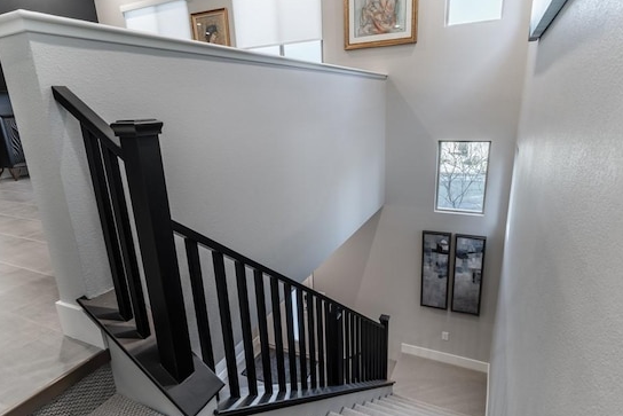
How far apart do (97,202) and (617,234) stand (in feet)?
4.90

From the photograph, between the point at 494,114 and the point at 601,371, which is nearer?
the point at 601,371

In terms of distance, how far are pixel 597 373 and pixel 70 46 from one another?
1724 mm

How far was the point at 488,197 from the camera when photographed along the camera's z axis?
16.3ft

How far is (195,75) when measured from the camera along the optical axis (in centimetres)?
180

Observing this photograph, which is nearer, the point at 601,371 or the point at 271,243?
the point at 601,371

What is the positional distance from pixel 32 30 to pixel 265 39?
4875mm

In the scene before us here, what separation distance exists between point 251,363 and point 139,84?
1.39 meters

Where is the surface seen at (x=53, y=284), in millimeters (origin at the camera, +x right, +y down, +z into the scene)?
(-1397, 416, 1981)

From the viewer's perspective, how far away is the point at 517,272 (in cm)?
247

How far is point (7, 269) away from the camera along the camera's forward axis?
2163mm

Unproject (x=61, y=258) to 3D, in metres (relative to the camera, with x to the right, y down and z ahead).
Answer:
(-0.96, 0.19, 1.41)

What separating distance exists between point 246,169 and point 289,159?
1.75 ft

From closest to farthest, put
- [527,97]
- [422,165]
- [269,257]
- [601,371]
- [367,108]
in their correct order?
[601,371]
[269,257]
[527,97]
[367,108]
[422,165]

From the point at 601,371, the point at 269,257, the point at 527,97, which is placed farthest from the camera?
the point at 527,97

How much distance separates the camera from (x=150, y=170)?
109 centimetres

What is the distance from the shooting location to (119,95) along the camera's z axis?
1.45 metres

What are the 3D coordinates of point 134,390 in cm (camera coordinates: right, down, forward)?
(-68, 70, 140)

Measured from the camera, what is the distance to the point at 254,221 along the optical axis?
7.75 ft

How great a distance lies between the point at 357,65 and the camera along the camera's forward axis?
5.22 metres

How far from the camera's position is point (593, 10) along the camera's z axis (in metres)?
1.06

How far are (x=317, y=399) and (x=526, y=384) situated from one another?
1.32 meters

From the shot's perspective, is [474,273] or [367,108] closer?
[367,108]
